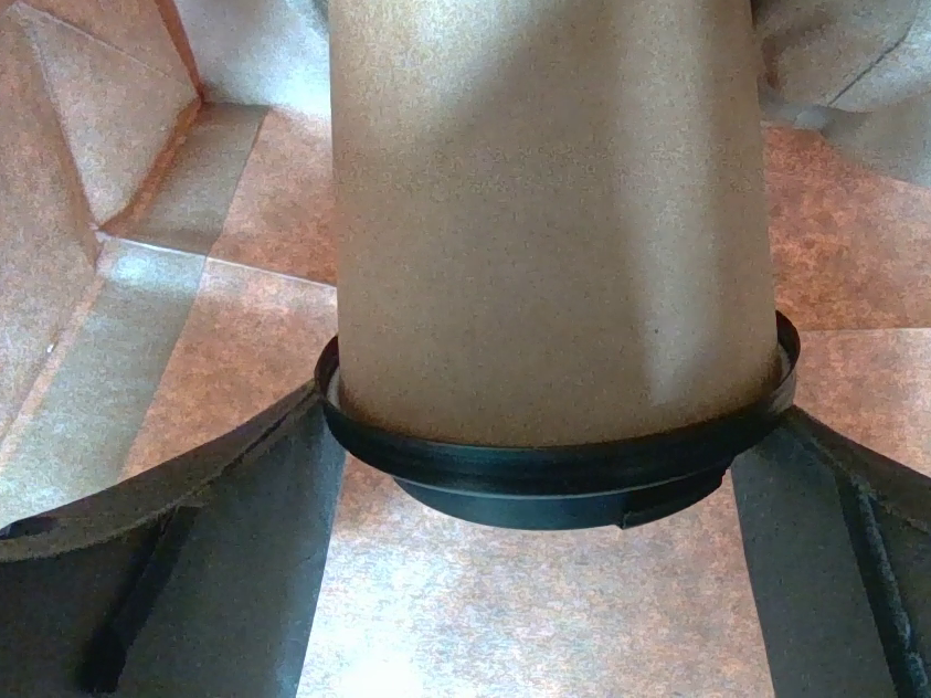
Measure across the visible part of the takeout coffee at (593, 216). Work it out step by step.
True size ≈ 6.8 cm
Endpoints: (338, 216), (768, 216)
Size in pixels = 768 - 338 = 430 px
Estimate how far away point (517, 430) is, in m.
0.102
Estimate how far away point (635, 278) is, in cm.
10.1
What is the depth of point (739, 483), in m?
0.140
